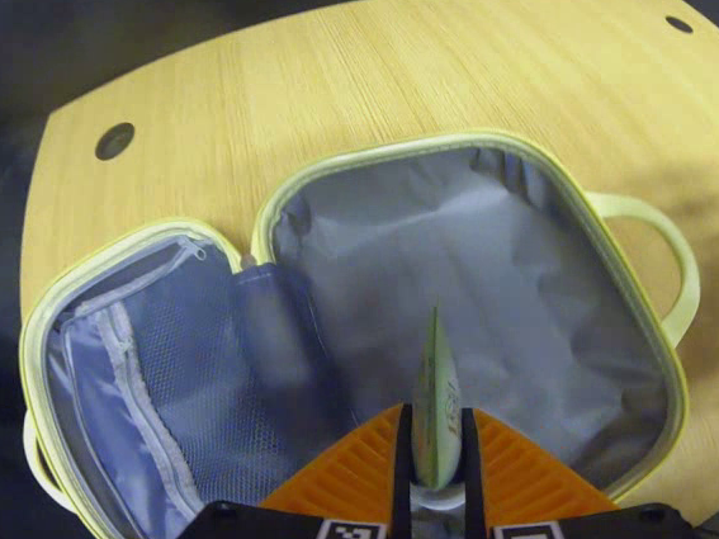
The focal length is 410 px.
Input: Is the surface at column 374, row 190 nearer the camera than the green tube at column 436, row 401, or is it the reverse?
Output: The green tube at column 436, row 401
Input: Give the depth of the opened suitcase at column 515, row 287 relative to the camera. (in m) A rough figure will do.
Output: 0.30 metres
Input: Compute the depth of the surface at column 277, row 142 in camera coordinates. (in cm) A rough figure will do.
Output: 38 centimetres
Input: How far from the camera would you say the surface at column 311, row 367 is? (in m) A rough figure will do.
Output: 0.25 metres
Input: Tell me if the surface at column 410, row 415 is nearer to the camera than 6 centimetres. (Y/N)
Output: N
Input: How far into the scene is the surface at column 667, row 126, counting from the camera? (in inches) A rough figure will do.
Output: 14 inches
